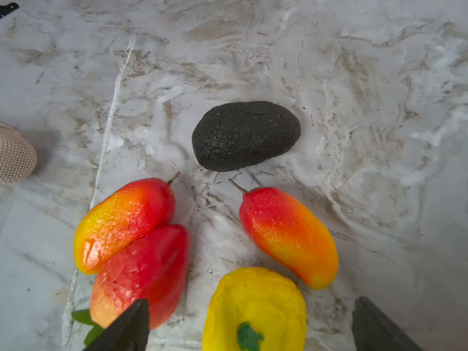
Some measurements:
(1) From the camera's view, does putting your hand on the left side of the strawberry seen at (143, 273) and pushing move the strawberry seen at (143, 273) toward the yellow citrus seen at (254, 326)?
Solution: yes
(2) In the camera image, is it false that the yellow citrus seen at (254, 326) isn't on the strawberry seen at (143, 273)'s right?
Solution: yes
